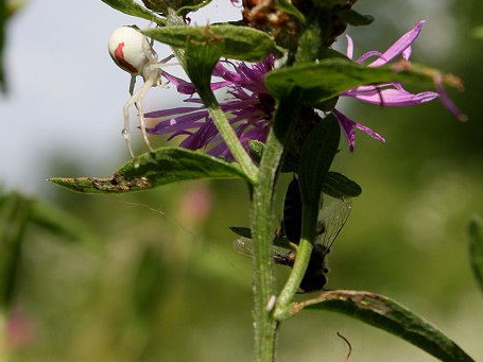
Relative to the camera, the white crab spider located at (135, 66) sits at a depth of 0.205 m.
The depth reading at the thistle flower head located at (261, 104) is 0.218 m.
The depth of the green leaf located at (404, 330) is 0.190 m.
